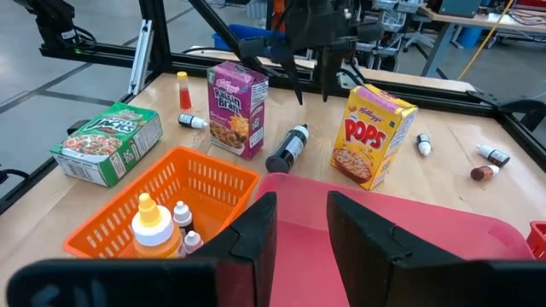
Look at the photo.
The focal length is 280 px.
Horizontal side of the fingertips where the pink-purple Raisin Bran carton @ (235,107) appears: left
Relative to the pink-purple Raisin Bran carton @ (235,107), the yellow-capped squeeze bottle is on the left in the image.
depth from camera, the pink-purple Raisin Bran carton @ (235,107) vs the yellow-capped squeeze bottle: farther
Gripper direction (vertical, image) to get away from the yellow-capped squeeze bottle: up.
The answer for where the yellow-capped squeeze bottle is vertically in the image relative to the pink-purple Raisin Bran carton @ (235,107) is down.
